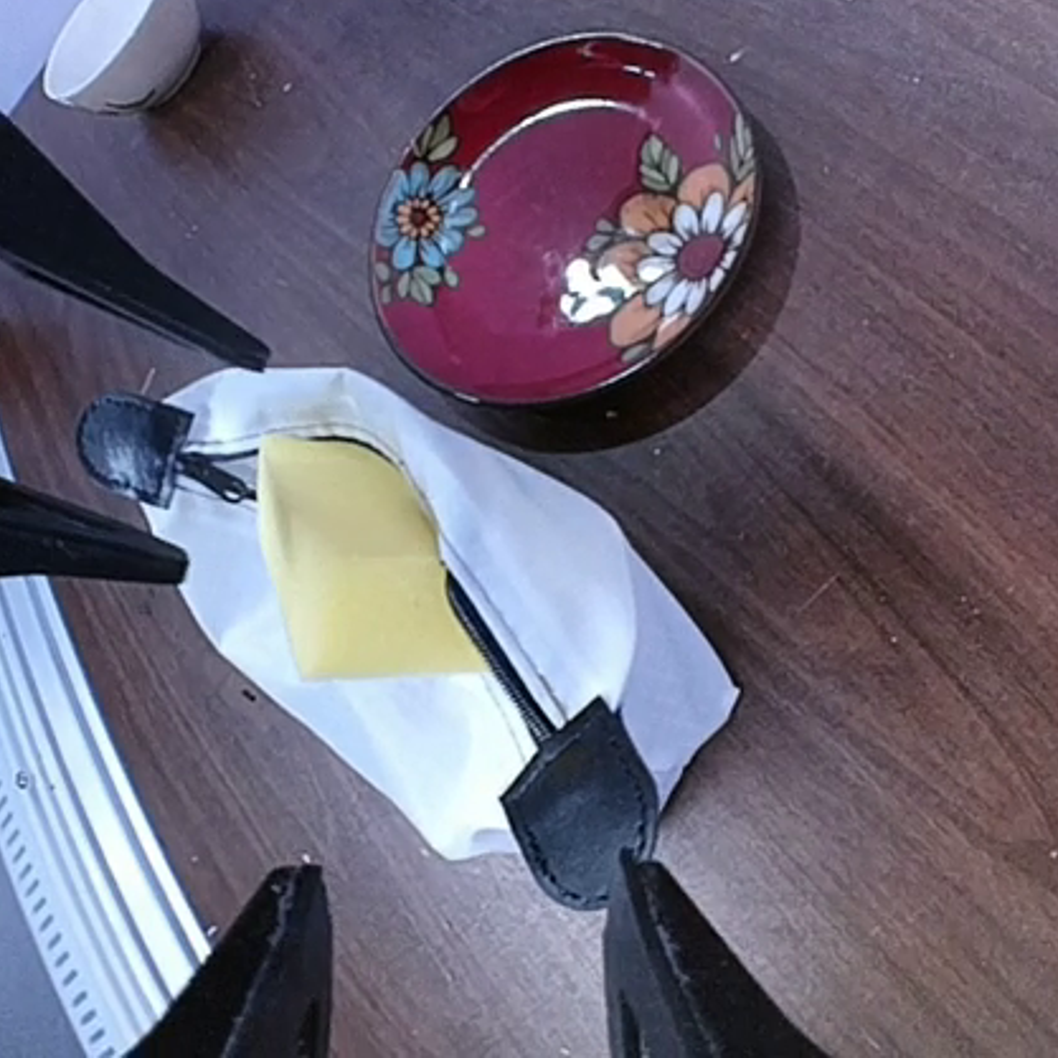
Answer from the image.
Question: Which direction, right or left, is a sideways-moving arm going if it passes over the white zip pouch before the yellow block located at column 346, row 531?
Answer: Left.

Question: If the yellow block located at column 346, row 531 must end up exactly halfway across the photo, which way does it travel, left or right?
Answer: Right.

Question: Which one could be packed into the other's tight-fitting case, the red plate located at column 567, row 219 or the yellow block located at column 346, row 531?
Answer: The yellow block.

